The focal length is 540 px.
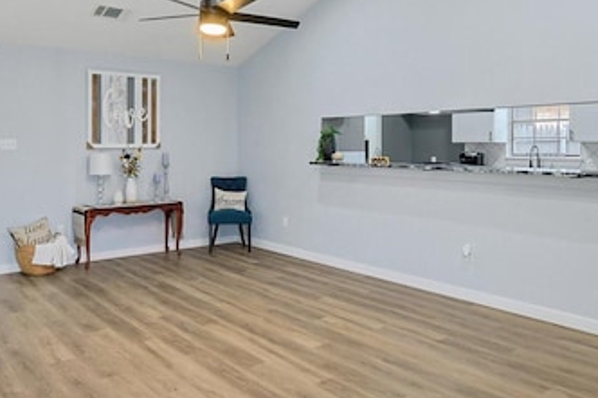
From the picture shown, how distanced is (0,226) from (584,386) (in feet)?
17.7

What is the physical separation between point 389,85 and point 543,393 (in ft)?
10.3

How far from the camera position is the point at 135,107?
6502mm

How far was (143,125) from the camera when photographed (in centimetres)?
658

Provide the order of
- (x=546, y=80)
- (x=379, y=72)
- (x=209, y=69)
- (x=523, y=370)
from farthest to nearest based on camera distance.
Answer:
(x=209, y=69), (x=379, y=72), (x=546, y=80), (x=523, y=370)

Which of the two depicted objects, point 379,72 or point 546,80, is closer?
point 546,80

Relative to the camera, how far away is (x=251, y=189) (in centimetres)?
731

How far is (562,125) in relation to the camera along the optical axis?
5014 millimetres

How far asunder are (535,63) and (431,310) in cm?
216

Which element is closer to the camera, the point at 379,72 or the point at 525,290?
the point at 525,290

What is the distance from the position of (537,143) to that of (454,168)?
787 millimetres

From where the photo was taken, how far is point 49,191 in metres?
5.99

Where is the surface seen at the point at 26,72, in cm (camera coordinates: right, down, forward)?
(-302, -140, 569)

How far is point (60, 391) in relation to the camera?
10.3 feet

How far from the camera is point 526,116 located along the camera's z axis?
4.71 metres

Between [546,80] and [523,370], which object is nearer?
[523,370]

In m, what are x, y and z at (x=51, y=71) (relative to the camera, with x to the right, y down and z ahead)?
(-2.81, -1.45, 5.86)

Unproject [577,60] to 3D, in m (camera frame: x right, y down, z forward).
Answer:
(2.08, -1.06, 4.13)

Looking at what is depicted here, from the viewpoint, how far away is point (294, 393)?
3184 millimetres

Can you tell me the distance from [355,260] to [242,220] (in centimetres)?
159

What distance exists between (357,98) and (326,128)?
1.85ft

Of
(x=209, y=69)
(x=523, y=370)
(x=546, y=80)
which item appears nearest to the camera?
(x=523, y=370)

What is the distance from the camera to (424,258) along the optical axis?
529 cm
